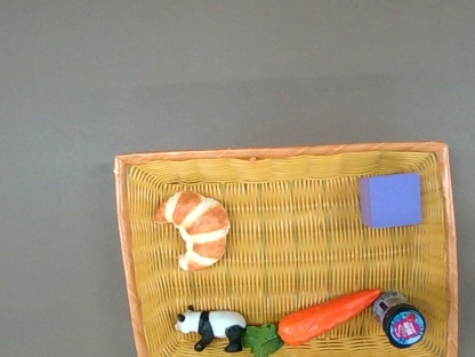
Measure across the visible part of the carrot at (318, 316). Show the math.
Actual size: about 14.2 cm
Edges: (279, 336), (376, 288)
Size in pixels = sqrt((376 - 279)^2 + (336 - 288)^2) = 108 px
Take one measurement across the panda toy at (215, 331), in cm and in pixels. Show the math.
Actual size: about 8.7 cm
Edges: (176, 325), (242, 335)
Size in pixels = sqrt((242 - 176)^2 + (335 - 325)^2) = 67 px
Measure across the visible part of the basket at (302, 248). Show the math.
Actual size: about 39.6 cm
Edges: (125, 271), (456, 253)
Size in pixels = sqrt((456 - 125)^2 + (271 - 253)^2) = 331 px
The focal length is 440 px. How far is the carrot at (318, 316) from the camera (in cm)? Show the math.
Distance from the camera = focal length * actual size / size in pixels = 440 * 14.2 / 108 = 57.9 cm
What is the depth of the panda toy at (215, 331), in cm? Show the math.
Distance from the camera = focal length * actual size / size in pixels = 440 * 8.7 / 67 = 57.1 cm
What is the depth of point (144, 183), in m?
0.547
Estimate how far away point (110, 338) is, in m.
0.599
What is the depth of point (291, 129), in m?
0.580
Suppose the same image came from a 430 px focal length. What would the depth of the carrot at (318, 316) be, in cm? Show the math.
Distance from the camera = focal length * actual size / size in pixels = 430 * 14.2 / 108 = 56.5 cm
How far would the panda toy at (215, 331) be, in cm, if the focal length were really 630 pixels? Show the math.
Distance from the camera = focal length * actual size / size in pixels = 630 * 8.7 / 67 = 81.8 cm
